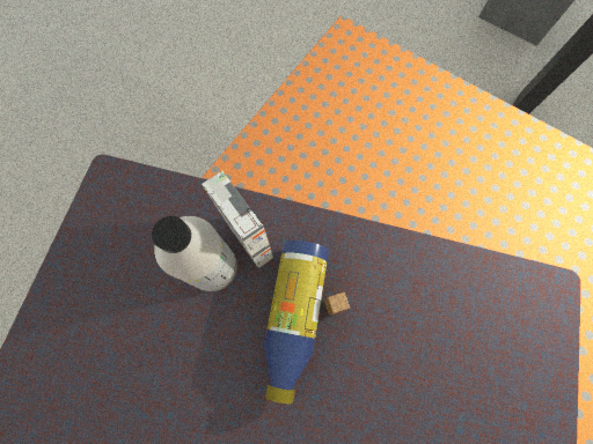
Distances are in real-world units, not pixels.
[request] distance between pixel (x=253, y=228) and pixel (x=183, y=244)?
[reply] ~6.1 cm
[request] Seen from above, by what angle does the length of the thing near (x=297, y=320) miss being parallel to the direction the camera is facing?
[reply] ~11 deg
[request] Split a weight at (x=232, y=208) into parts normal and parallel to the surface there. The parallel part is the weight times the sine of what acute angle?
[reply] ~0 deg
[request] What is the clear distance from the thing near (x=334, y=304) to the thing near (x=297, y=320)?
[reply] ~0.6 cm
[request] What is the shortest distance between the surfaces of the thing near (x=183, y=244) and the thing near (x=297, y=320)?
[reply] ~5.4 cm
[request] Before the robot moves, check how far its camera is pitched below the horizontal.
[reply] ~72 deg
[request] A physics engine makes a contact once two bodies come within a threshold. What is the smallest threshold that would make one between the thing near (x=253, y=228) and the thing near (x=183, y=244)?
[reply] ~1.5 cm
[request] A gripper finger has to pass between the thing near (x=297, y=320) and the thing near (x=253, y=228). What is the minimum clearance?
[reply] ~1.2 cm
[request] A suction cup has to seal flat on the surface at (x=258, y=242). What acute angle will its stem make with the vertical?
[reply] ~90 deg
